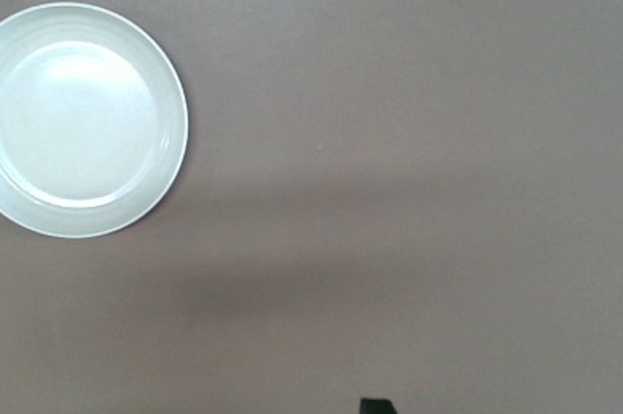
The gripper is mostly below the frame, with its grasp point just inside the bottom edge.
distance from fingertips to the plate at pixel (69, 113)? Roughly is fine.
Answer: 41 cm.
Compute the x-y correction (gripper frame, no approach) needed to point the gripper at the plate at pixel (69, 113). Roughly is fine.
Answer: Left by 12 cm, up by 8 cm.
